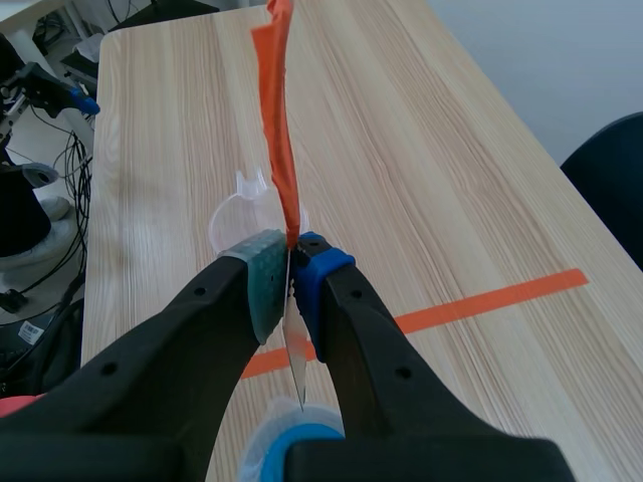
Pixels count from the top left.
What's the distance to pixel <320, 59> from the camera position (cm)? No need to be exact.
68 centimetres
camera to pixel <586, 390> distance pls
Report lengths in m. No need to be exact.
0.37 metres
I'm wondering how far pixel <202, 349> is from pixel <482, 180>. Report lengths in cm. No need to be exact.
50 centimetres
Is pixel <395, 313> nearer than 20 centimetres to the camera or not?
no
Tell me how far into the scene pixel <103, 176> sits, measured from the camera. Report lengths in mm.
549 millimetres
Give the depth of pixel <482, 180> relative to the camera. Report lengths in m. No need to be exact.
0.51 metres
